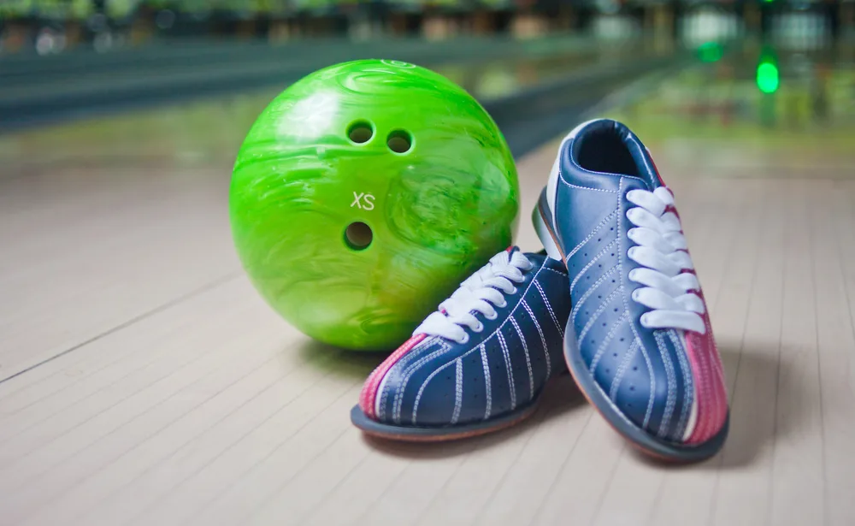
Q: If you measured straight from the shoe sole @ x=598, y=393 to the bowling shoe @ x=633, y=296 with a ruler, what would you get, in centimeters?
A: Around 7.3 cm.
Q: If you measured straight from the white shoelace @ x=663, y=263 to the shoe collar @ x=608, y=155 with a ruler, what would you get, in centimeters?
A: Around 14.9 cm.
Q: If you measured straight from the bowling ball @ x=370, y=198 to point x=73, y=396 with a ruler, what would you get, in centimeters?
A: Around 27.4 cm.
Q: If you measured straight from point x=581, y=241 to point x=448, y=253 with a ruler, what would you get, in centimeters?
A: Around 10.9 cm.
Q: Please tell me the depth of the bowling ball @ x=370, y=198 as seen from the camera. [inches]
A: I'd say 38.8 in.
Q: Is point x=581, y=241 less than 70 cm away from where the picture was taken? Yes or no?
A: no
